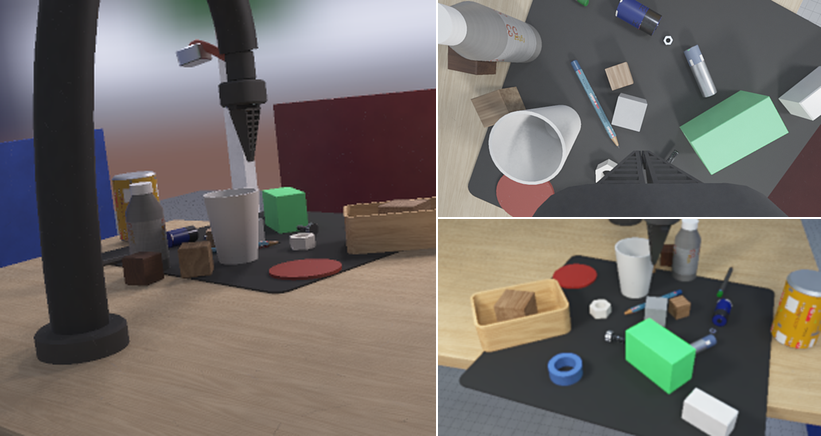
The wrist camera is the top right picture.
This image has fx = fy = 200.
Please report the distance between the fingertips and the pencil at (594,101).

The fingertips are 0.13 meters from the pencil at (594,101).

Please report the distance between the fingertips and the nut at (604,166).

The fingertips are 0.13 meters from the nut at (604,166).

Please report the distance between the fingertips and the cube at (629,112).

The fingertips are 0.09 meters from the cube at (629,112).

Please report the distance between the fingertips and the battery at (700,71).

The fingertips are 0.14 meters from the battery at (700,71).

